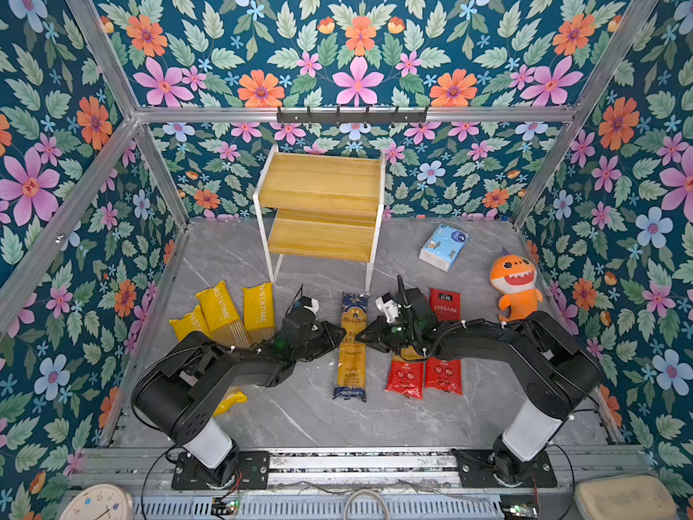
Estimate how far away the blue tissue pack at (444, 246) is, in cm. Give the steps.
Edges: (428, 238), (461, 254)
Actual span ≈ 10.8 cm
Span in pixels = √((461 - 428)² + (254 - 238)²) = 37 px
Focal length ≈ 350 px
Depth = focal length · actual span / span in pixels = 350 · 10.8 / 37 = 102.2 cm
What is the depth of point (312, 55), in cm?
84.4
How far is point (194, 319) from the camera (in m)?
0.969
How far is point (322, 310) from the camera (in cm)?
101.1
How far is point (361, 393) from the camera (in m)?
0.829
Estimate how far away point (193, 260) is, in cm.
113.4
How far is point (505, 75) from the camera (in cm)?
88.4
